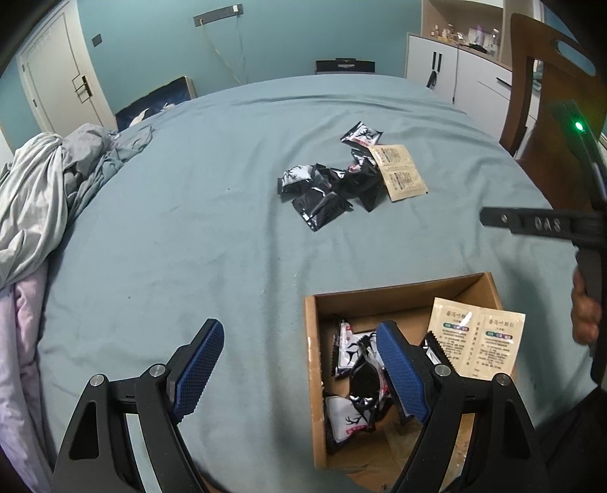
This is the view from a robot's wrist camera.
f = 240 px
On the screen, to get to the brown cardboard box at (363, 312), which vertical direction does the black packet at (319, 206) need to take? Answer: Down
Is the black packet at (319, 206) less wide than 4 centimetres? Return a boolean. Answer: False
